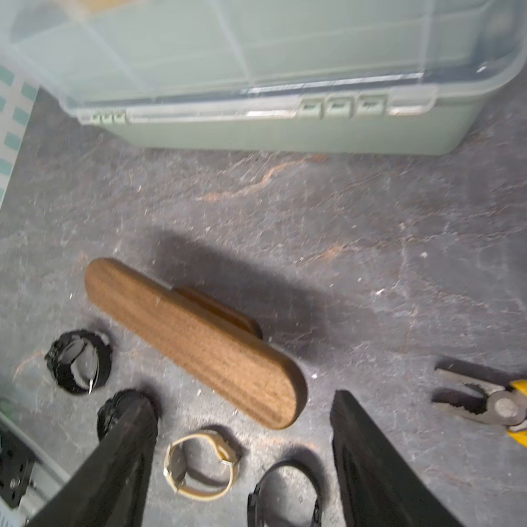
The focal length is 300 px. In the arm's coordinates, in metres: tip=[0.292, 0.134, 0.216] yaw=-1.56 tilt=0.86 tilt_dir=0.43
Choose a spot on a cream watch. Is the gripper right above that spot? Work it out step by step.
Cream watch: at (175, 458)
Where the gripper would land: (335, 378)
Error right in the image ≈ -0.168 m
Error up in the image ≈ -0.079 m
Image right, in the arm's axes = (cos(yaw), sin(yaw)) = (cos(-1.56), sin(-1.56)) = (0.011, -1.000)
Image up, in the arm's axes = (-sin(yaw), cos(yaw)) = (1.000, 0.011)
Move = error right * image right + error up * image up = -0.168 * (0.011, -1.000) + (-0.079) * (1.000, 0.011) = (-0.081, 0.167) m
New position = tip + move = (0.292, 0.134) + (-0.081, 0.167) = (0.211, 0.301) m
Length of the move = sqrt((-0.081)^2 + 0.167^2) = 0.186 m
Lined up (within 0.02 m)? 0.186 >= 0.02, so no
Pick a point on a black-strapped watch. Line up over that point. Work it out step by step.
Black-strapped watch: at (75, 341)
Where the gripper would land: (335, 378)
Error right in the image ≈ -0.331 m
Error up in the image ≈ 0.033 m
Image right, in the arm's axes = (cos(yaw), sin(yaw)) = (cos(-1.56), sin(-1.56)) = (0.011, -1.000)
Image up, in the arm's axes = (-sin(yaw), cos(yaw)) = (1.000, 0.011)
Move = error right * image right + error up * image up = -0.331 * (0.011, -1.000) + 0.033 * (1.000, 0.011) = (0.029, 0.331) m
New position = tip + move = (0.292, 0.134) + (0.029, 0.331) = (0.321, 0.465) m
Length of the move = sqrt(0.029^2 + 0.331^2) = 0.332 m
Lined up already (within 0.02 m)? 0.332 >= 0.02, so no
